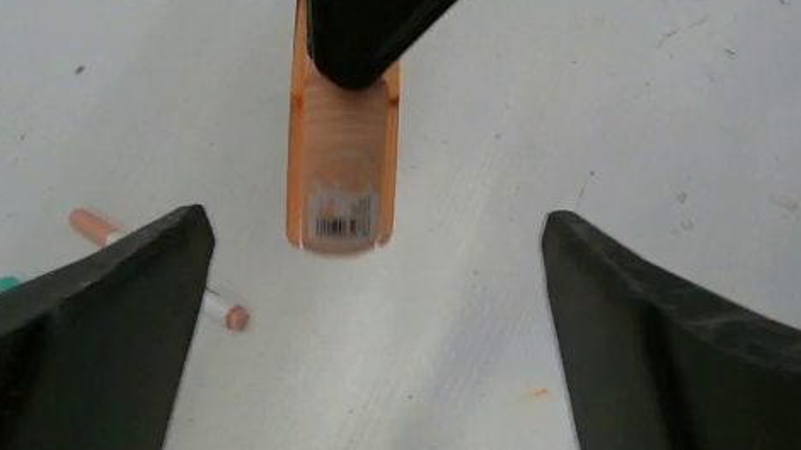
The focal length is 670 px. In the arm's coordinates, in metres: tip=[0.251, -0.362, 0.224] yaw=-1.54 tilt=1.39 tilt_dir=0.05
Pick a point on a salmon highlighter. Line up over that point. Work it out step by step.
Salmon highlighter: at (345, 133)
Where the gripper would land: (427, 385)
Gap right in the picture ≈ -0.006 m
Gap up in the picture ≈ 0.023 m
Picture right, in the arm's axes = (cos(yaw), sin(yaw)) = (cos(-1.54), sin(-1.54)) = (0.031, -1.000)
Picture up, in the arm's axes = (-sin(yaw), cos(yaw)) = (1.000, 0.031)
Move = gap right * picture right + gap up * picture up = -0.006 * (0.031, -1.000) + 0.023 * (1.000, 0.031) = (0.023, 0.007) m
Goal = tip + move = (0.251, -0.362) + (0.023, 0.007) = (0.274, -0.355) m
Distance to move = sqrt(0.023^2 + 0.007^2) = 0.024 m
Already lined up (within 0.02 m)? 0.024 >= 0.02, so no
